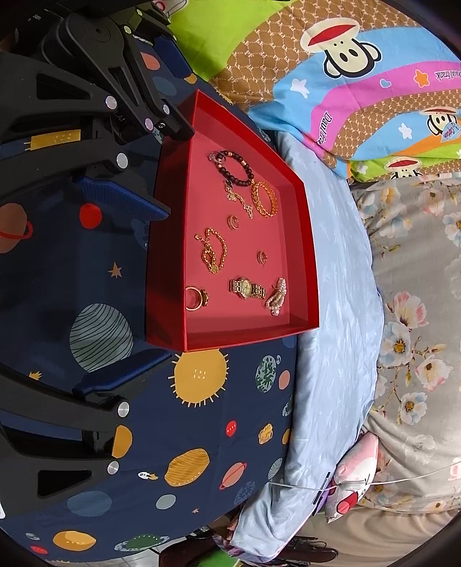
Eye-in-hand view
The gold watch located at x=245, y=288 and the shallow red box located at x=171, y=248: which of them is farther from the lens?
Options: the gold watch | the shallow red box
the gold watch
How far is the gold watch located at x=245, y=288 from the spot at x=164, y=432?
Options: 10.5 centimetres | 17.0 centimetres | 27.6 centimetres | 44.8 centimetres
17.0 centimetres
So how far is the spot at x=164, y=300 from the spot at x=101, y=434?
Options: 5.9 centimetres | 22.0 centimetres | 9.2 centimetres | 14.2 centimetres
9.2 centimetres
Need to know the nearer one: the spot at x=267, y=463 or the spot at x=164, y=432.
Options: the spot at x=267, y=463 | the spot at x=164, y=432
the spot at x=164, y=432
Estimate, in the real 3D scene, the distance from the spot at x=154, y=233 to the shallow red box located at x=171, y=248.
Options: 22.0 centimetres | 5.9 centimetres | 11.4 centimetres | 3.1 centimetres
3.1 centimetres
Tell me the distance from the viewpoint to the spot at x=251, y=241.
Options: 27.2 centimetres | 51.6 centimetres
27.2 centimetres
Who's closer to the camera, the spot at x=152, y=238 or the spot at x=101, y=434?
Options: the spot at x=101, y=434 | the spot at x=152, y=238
the spot at x=101, y=434
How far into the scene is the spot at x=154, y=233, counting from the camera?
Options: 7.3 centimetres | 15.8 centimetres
15.8 centimetres
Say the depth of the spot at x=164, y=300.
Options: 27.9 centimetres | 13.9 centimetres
13.9 centimetres
